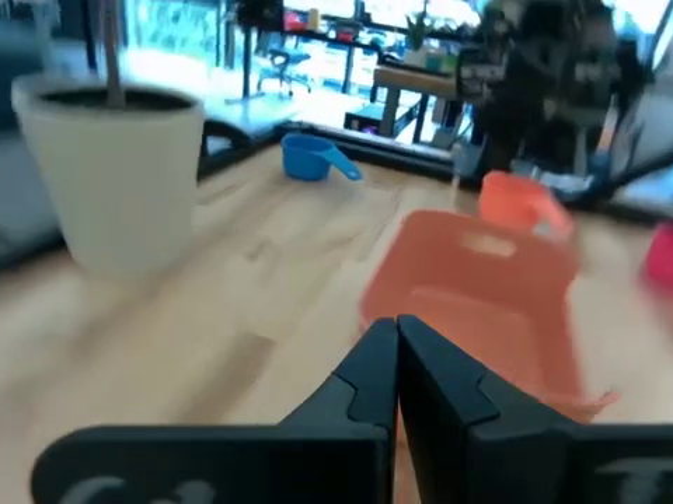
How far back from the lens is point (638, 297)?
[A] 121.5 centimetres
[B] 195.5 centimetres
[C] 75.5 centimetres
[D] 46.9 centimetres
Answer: [D]
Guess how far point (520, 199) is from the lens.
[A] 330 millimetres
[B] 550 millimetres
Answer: [B]
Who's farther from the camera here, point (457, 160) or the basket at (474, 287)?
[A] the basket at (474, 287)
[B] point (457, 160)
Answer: [B]
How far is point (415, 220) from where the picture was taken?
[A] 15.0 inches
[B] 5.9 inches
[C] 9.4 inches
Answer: [A]
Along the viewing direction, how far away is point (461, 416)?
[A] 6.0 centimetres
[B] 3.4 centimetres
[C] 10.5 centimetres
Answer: [A]
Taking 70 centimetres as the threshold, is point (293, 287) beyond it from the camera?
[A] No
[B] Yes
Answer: [A]
